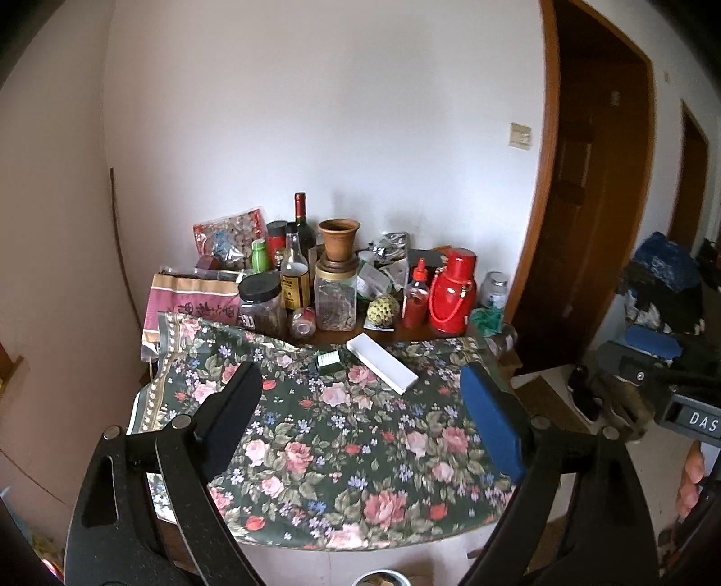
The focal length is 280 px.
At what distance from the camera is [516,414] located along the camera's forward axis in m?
0.07

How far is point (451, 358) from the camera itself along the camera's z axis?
1.839ft

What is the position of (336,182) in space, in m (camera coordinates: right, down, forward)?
(-0.070, -0.309, 0.753)

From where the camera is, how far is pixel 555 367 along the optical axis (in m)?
1.39

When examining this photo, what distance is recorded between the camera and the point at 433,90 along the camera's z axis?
24.26 inches

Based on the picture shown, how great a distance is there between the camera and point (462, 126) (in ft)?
2.22

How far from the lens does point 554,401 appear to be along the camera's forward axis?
27.94 inches

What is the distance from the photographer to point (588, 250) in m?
1.22

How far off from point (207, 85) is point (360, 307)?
2.572ft

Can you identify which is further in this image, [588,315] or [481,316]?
[588,315]

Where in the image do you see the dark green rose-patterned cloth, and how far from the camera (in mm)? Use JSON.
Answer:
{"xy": [361, 455], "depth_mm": 374}

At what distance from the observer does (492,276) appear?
3.048 feet

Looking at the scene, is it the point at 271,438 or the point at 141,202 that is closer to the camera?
the point at 271,438

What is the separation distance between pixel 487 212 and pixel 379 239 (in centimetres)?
38.1

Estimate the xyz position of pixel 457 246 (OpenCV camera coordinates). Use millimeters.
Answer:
(327, -150, 896)

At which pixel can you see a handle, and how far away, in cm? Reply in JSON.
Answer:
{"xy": [433, 302], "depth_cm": 60.4}

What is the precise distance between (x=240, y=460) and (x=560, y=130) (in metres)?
2.08

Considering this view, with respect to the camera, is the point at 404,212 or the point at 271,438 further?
the point at 404,212

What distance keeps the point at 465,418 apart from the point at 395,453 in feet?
0.47
